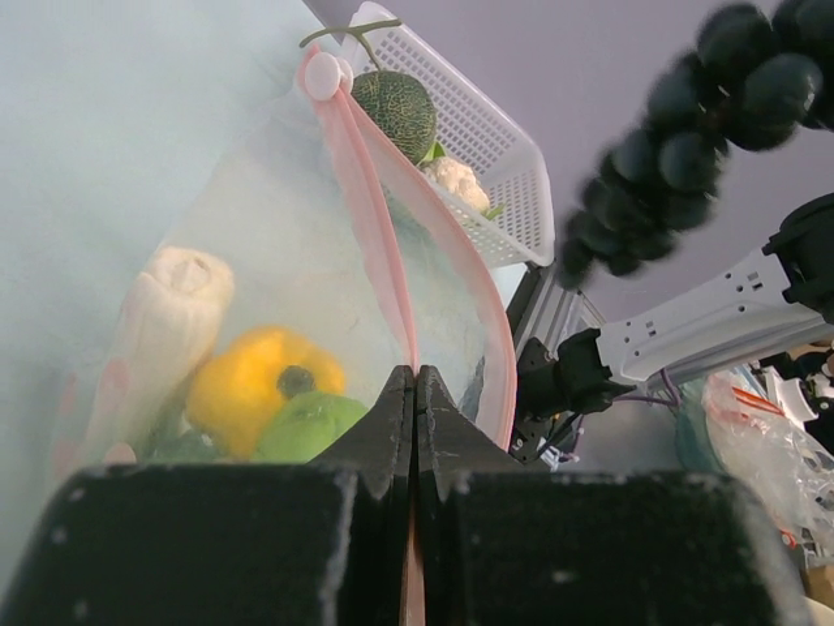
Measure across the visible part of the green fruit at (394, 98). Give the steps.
Physical size: about 10.2 cm
Edge pixels: (370, 72), (433, 142)
Size in pixels = sqrt((433 - 370)^2 + (142 - 72)^2) = 94 px
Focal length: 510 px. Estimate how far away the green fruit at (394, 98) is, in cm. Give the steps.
Depth = focal length * physical size / size in pixels = 510 * 10.2 / 94 = 55.3 cm
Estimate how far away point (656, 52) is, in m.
0.66
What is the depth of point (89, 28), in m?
0.47
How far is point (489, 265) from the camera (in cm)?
68.8
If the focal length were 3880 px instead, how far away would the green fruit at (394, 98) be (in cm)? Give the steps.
Depth = focal length * physical size / size in pixels = 3880 * 10.2 / 94 = 421.0 cm
